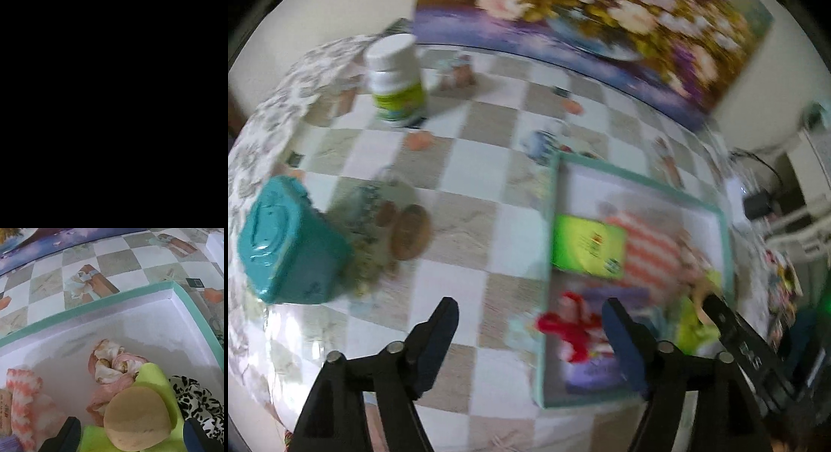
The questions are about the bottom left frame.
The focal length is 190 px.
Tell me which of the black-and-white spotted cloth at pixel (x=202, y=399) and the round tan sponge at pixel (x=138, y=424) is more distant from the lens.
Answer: the black-and-white spotted cloth
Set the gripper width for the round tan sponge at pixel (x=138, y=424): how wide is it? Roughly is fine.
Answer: roughly 0.05 meters
